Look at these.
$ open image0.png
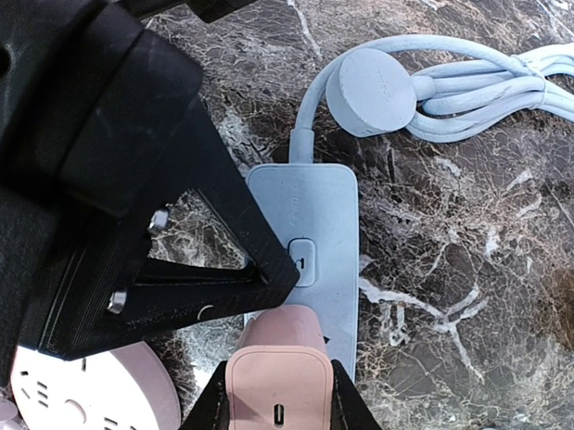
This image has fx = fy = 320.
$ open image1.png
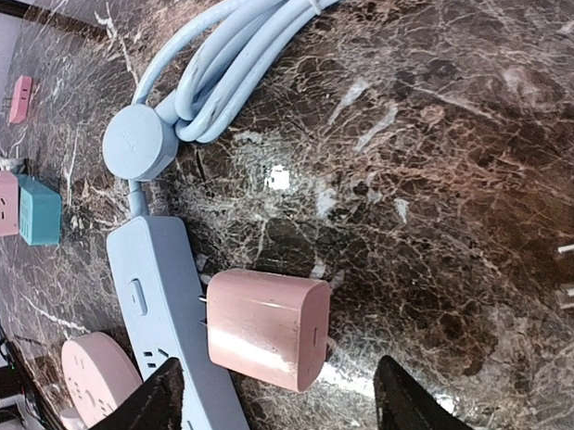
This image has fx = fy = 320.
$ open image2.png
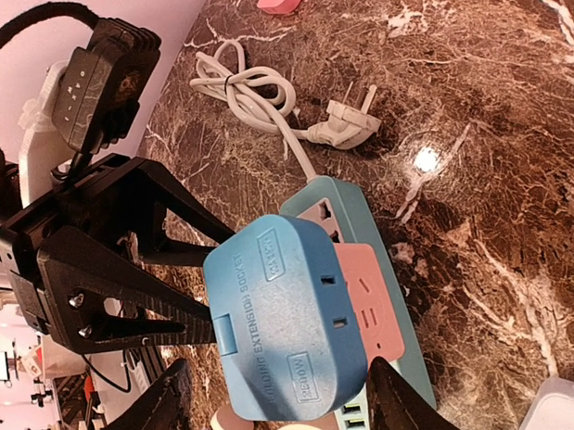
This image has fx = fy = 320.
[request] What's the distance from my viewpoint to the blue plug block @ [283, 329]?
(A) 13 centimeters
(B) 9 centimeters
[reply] (B)
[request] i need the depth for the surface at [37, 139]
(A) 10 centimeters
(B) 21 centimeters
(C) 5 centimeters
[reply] (A)
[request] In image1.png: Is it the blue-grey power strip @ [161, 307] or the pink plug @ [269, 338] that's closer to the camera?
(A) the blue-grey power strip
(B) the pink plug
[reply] (B)
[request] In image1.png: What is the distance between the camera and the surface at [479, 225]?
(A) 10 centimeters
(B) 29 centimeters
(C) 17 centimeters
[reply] (A)
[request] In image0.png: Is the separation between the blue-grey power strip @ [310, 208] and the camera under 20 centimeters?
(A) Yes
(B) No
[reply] (A)
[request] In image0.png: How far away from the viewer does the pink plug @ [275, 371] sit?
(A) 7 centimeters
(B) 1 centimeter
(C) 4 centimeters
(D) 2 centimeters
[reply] (A)
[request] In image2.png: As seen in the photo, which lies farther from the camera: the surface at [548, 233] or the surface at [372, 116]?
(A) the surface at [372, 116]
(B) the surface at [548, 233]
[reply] (A)
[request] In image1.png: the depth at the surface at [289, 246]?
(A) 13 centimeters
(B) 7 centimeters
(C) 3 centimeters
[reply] (A)
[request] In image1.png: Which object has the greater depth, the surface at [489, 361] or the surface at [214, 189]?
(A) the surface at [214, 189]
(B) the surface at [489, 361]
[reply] (A)
